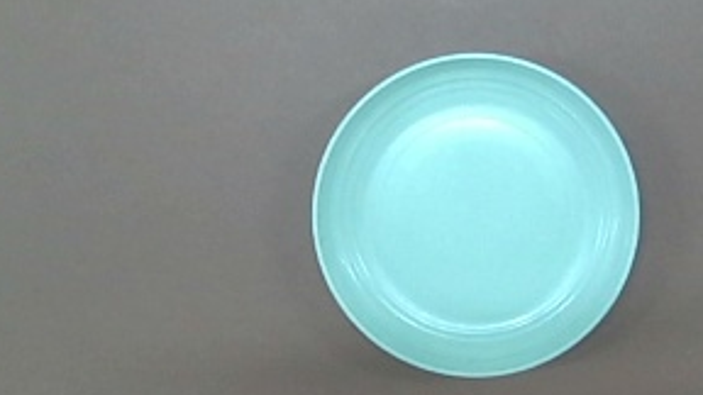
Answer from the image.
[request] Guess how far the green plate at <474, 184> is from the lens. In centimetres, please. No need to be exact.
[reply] about 59 centimetres
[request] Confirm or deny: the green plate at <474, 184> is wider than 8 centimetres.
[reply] yes
